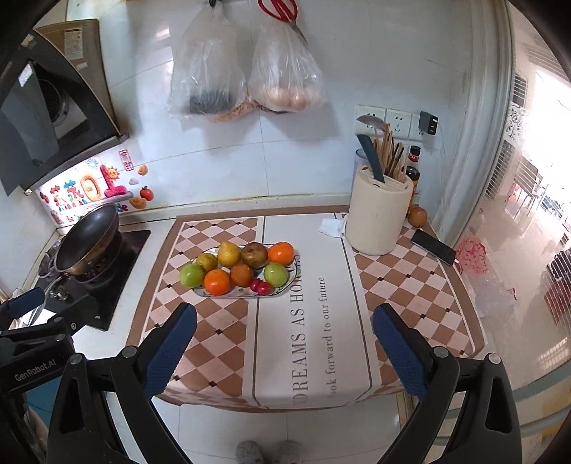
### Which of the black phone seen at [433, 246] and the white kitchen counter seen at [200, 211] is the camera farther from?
the white kitchen counter

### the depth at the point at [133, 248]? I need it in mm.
approx. 634mm

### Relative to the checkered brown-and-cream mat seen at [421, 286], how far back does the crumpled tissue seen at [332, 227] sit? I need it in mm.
approx. 156mm

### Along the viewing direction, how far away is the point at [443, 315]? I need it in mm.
approx. 410mm

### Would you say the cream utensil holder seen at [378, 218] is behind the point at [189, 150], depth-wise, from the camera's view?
no

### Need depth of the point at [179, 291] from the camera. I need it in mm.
approx. 514mm

